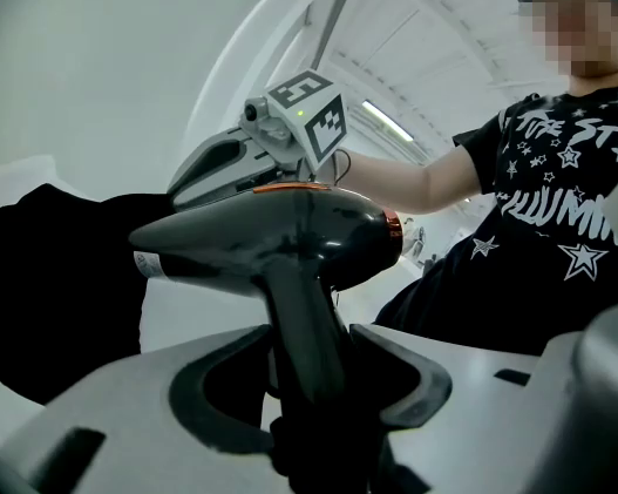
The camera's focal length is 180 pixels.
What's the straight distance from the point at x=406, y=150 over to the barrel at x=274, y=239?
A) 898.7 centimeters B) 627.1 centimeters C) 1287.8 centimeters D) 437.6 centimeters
D
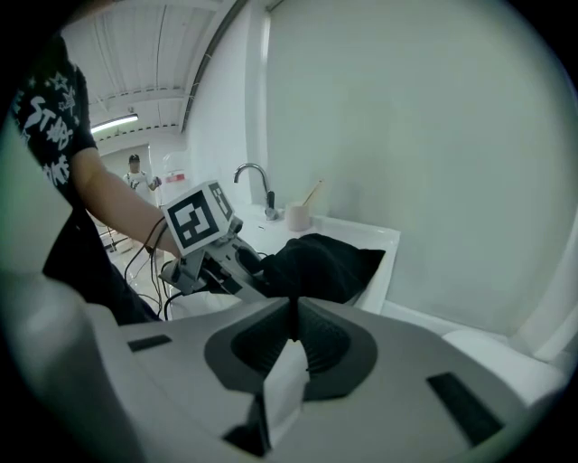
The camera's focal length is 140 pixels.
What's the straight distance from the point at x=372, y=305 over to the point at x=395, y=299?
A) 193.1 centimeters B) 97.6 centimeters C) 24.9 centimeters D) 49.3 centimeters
D
